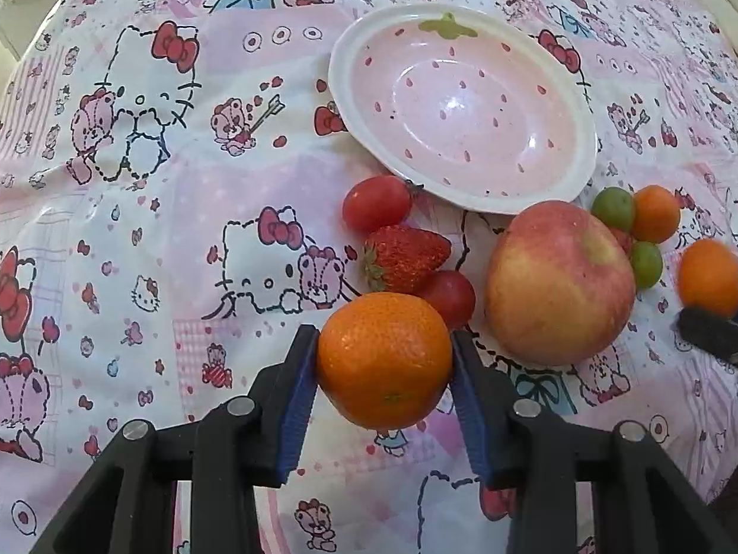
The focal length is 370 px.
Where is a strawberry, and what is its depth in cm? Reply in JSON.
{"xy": [401, 257], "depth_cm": 16.3}
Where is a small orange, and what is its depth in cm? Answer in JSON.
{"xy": [385, 350], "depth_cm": 9.4}
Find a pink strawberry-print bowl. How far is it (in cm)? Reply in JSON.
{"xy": [447, 93], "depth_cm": 25.3}
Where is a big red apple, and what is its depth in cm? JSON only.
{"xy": [559, 283], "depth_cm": 13.8}
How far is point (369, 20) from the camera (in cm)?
23.6
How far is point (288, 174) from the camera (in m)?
0.186
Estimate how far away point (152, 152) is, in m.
0.190
